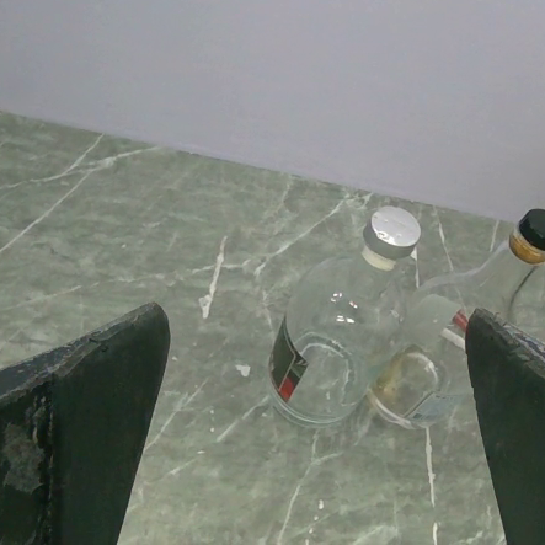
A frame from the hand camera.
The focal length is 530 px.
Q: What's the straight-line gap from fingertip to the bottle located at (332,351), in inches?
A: It measures 9.7 in.
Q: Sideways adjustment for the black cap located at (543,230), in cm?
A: Should be 13.3 cm to the right.
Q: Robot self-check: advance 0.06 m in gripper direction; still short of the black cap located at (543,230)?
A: yes
